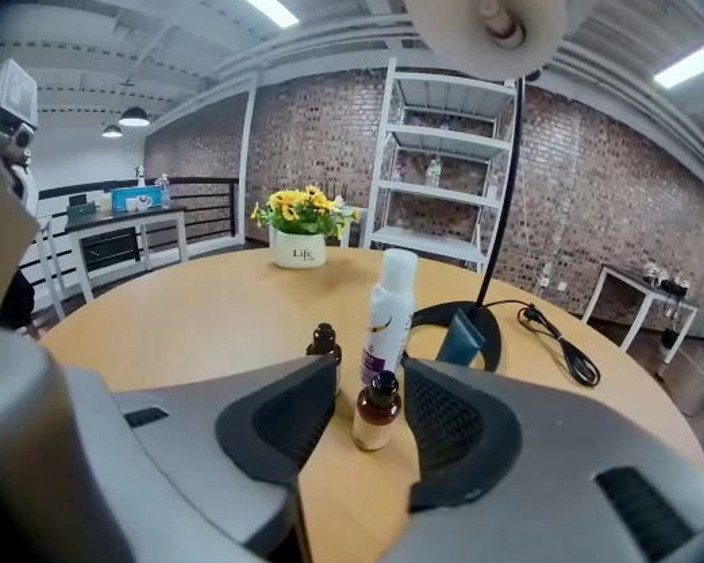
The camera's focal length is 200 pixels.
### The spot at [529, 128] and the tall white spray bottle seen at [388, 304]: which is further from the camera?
The spot at [529, 128]

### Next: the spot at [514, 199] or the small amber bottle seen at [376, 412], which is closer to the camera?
The small amber bottle seen at [376, 412]

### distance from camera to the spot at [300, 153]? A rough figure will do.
About 7ft

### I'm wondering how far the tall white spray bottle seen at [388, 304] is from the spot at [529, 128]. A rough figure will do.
About 8ft

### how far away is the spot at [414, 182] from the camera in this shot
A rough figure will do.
About 6ft

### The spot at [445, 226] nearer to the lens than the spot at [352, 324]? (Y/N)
N

